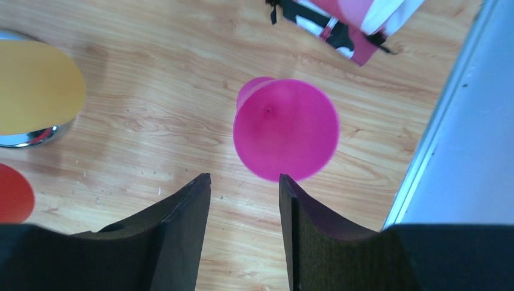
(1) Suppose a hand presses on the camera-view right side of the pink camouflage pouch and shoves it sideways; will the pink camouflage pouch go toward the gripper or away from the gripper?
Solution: Toward the gripper
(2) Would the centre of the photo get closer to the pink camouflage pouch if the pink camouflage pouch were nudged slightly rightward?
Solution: No
